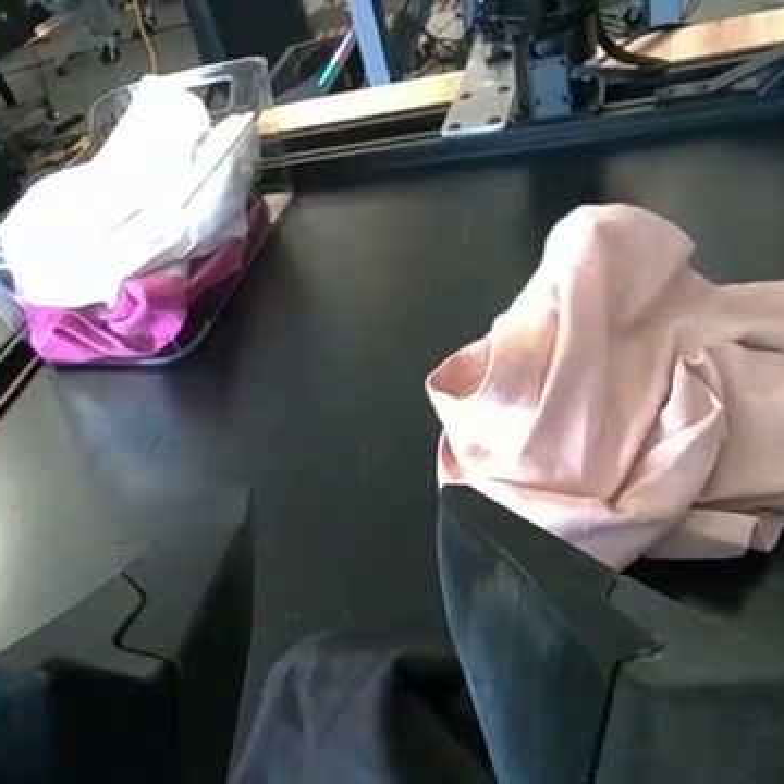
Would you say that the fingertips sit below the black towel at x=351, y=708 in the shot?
no
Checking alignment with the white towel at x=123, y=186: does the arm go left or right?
left
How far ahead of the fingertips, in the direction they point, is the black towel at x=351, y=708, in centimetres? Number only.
6.4
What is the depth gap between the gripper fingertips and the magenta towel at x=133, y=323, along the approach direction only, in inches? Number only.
14.1
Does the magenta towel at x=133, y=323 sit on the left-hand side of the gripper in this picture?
yes
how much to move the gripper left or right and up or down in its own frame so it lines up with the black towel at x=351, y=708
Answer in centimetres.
right by 0.7, then down by 9.8
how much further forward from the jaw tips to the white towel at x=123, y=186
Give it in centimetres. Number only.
36.5
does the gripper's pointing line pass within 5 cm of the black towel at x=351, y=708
no
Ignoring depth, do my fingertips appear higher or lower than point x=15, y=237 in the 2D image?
lower
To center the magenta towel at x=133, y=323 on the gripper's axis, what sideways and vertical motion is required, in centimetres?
left by 11.5, then down by 5.7
